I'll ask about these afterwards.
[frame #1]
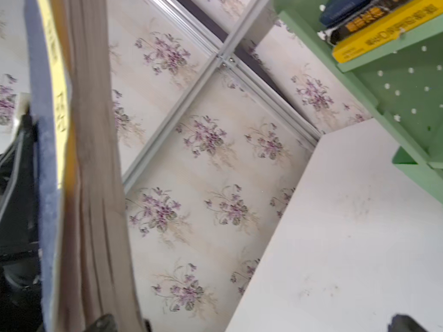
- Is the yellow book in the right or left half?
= right
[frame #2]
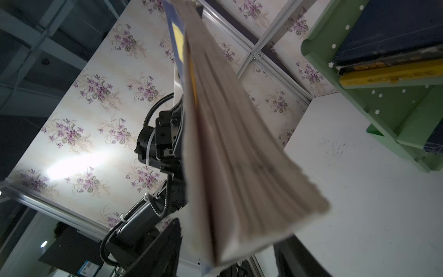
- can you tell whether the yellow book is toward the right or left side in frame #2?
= right
